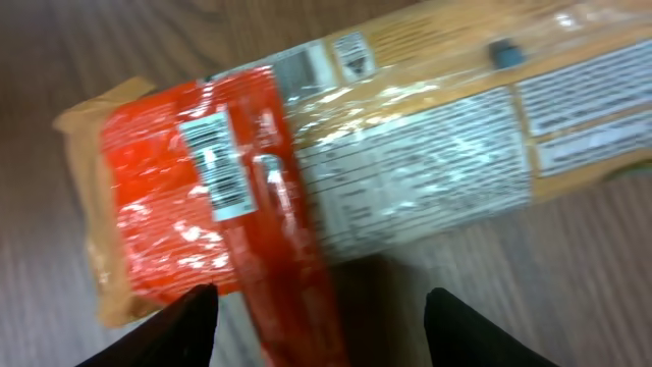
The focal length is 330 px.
**depth from camera for the white barcode near (207,132)**
Roughly 4 inches.

**Checking alignment with the white barcode near (207,132): does the arm go left or right?**
Left.

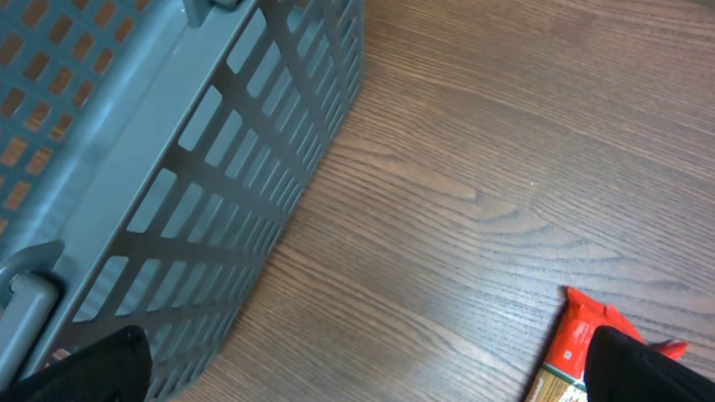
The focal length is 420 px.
**depth from camera for the grey plastic basket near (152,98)**
Roughly 5 inches.

**Checking alignment with the grey plastic basket: does the arm go left or right?**
Left.

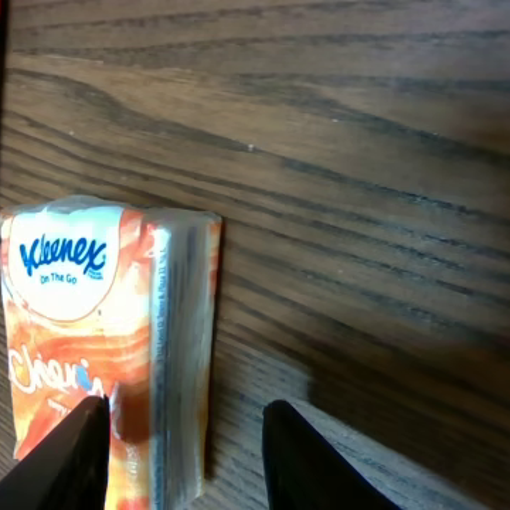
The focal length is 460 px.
**depth from camera for the package near (106,262)**
Roughly 4 inches.

**Checking alignment with the package near (106,262): does the arm go left or right?**
Left.

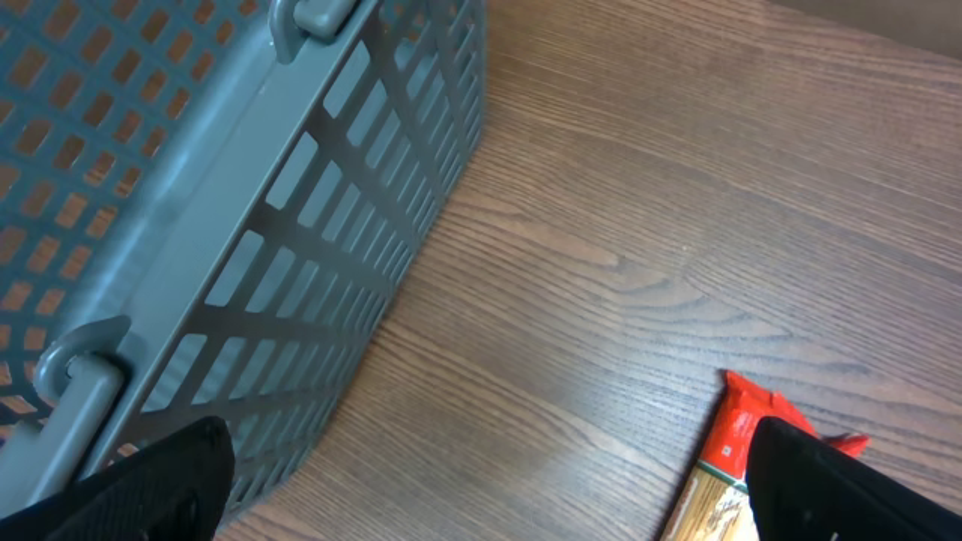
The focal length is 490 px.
**depth from camera for the grey basket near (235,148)**
Roughly 5 inches.

**Checking alignment with the grey basket: does the arm go left or right?**
Left.

